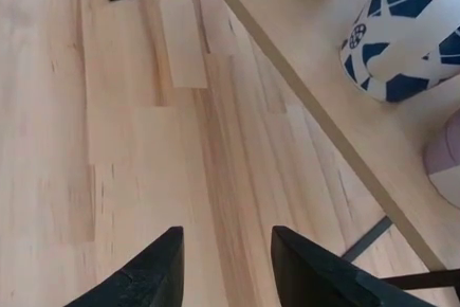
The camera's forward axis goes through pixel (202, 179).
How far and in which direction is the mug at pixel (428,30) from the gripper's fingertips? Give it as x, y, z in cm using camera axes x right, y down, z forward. (10.6, -9.5, 6.4)
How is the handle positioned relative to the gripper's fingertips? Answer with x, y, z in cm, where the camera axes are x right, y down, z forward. (10.8, -10.0, 4.7)
